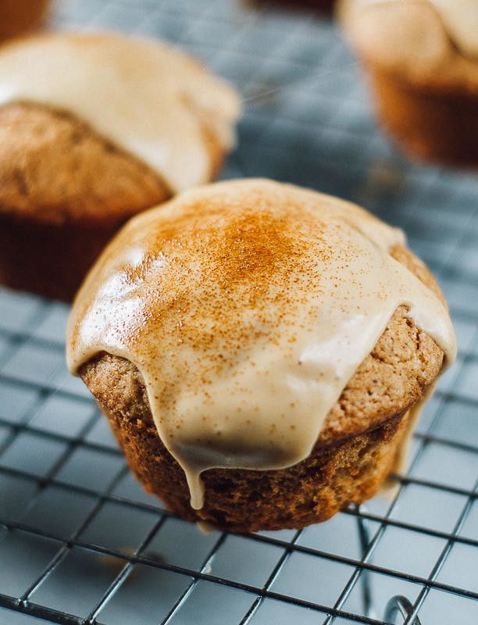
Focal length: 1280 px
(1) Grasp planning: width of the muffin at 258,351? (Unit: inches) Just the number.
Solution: 2.9
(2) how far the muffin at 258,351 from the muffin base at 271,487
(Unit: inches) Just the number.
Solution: 1.2
